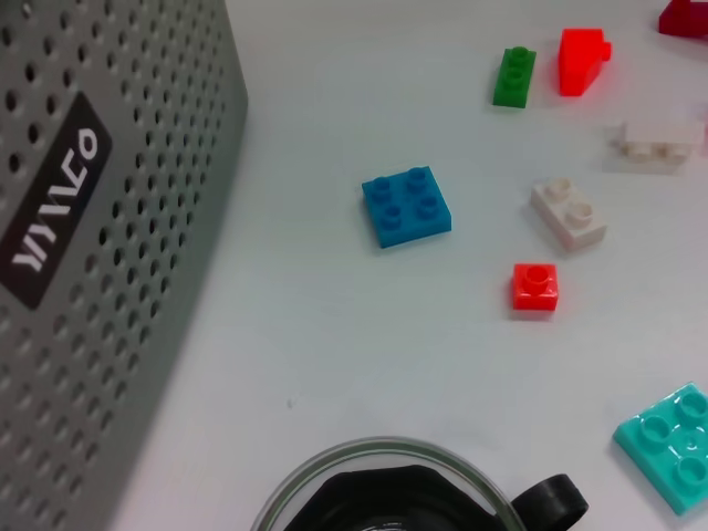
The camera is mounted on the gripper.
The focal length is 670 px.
**Depth estimate for the point at (340, 110), please. I need it in inches. Tell me briefly.**
The point at (340, 110) appears at a camera distance of 13.5 inches.

**Depth estimate for the point at (39, 407), please. I need it in inches. Tell me briefly.**
The point at (39, 407) appears at a camera distance of 7.1 inches.

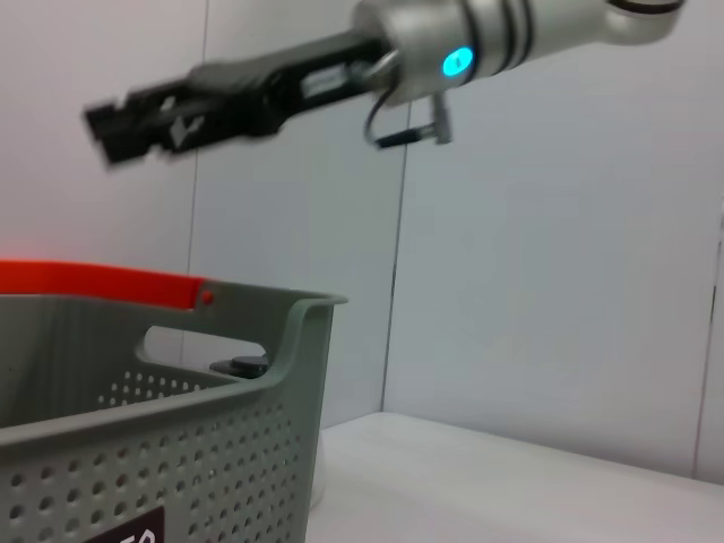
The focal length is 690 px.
**Depth estimate for the point at (488, 354), please. I need it in inches. Tell me briefly.**
The point at (488, 354) appears at a camera distance of 34.6 inches.

**Depth estimate for the point at (43, 112), please. I need it in inches. Tell me briefly.**
The point at (43, 112) appears at a camera distance of 19.2 inches.

